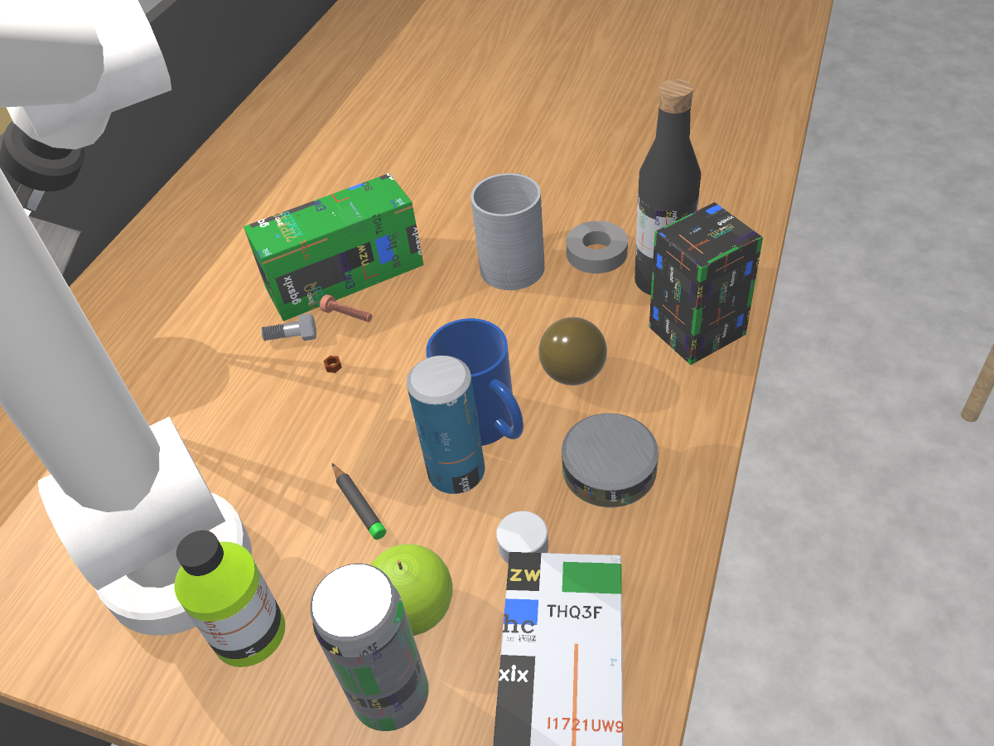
### I want to know how far the bolt at (x=332, y=305) is from the camera. Report lengths in centimetres.
98.1

### Find the distance between the ball at (x=572, y=351) and the camera. Report lengths in centimetres.
84.4

### How much distance separates the camera from the bottle at (x=228, y=599)? Report lengths in centimetres.
65.5

### Is it the case that the surface at (x=595, y=708) is closer to the camera than the surface at (x=44, y=295)? Return a boolean.
False

### From where the camera is, is the surface at (x=25, y=690) the more distant one compared to the surface at (x=490, y=270)? Return a boolean.
False

